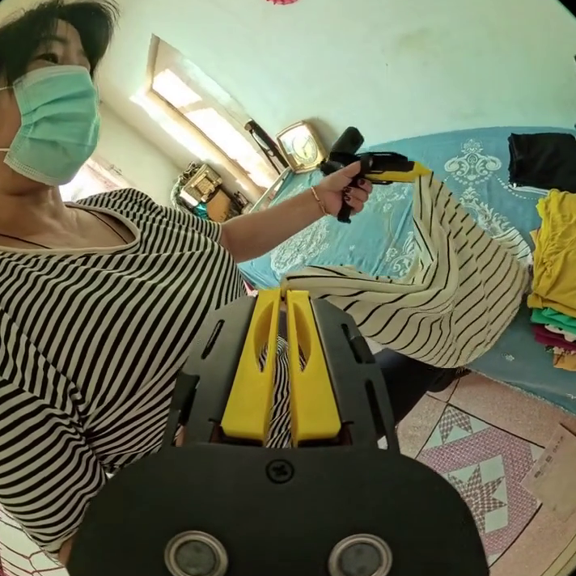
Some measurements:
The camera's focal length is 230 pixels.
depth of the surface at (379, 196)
0.98 metres
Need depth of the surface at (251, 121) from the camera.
1.73 metres
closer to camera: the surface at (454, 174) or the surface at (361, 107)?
The surface at (454, 174)
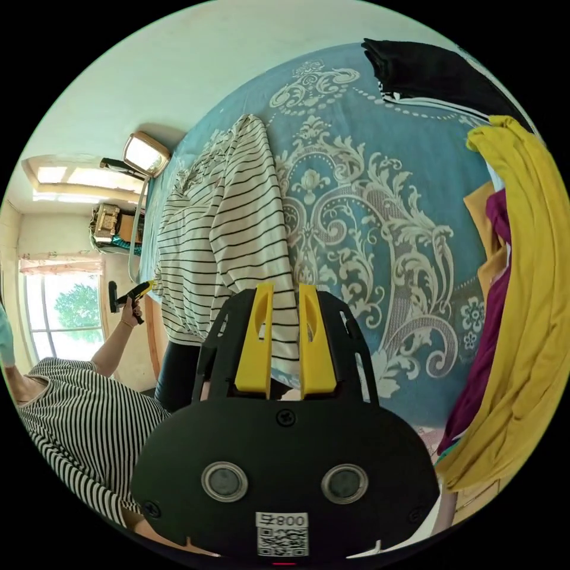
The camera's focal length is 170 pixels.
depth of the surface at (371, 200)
0.19 metres
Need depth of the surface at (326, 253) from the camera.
0.22 metres
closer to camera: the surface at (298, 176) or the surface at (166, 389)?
The surface at (298, 176)
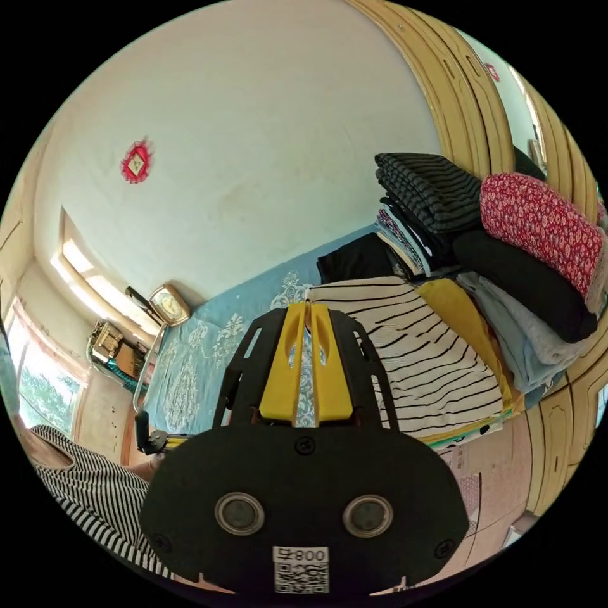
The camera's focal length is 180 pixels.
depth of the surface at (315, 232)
1.03 metres
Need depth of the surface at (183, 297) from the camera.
1.38 metres
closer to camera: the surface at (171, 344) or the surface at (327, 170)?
The surface at (327, 170)
